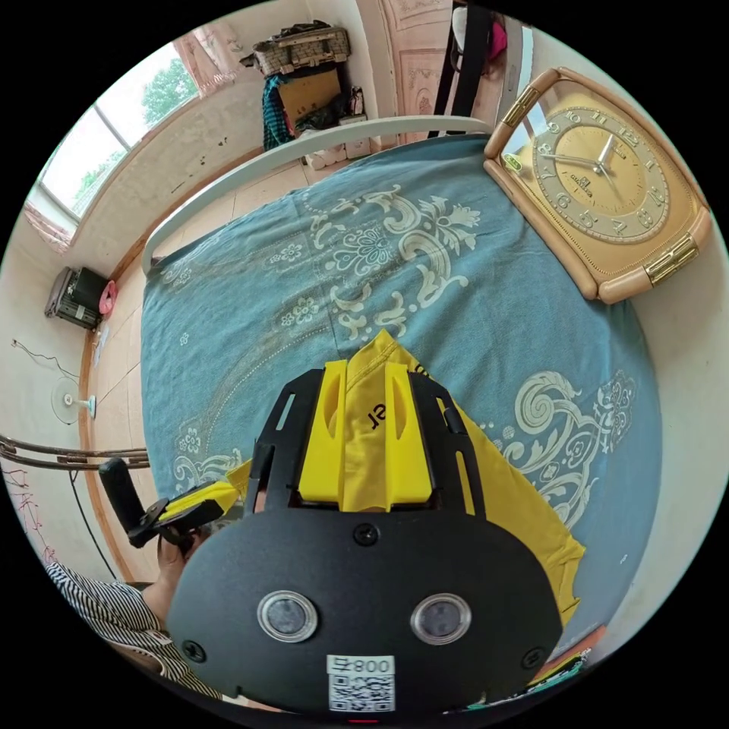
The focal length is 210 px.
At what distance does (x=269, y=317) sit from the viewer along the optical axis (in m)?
0.29

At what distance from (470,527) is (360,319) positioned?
0.833 feet

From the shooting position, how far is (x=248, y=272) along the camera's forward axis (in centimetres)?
31.2

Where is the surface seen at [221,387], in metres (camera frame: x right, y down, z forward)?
(-0.222, 0.025, 0.280)

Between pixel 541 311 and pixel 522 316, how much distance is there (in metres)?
0.04

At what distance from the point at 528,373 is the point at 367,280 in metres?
0.25

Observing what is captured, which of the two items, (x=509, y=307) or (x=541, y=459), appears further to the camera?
(x=509, y=307)

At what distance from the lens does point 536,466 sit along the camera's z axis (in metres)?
0.21

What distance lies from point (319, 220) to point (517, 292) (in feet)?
1.12

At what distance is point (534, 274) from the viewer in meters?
0.25

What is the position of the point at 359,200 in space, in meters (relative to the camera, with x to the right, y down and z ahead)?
(-0.014, -0.307, 0.312)

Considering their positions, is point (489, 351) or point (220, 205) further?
point (220, 205)

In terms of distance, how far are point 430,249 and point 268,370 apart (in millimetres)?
291

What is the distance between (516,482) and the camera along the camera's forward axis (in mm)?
202

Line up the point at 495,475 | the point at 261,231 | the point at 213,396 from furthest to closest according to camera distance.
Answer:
the point at 261,231, the point at 213,396, the point at 495,475

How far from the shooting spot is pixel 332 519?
4.7cm

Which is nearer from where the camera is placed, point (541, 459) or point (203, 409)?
point (541, 459)

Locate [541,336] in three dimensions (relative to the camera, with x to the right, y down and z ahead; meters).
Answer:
(0.239, -0.048, 0.234)

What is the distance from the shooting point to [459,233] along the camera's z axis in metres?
0.28

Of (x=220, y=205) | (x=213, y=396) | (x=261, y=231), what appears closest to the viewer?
(x=213, y=396)

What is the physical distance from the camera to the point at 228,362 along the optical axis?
286 mm

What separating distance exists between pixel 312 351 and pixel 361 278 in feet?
0.40

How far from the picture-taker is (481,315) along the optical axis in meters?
0.25
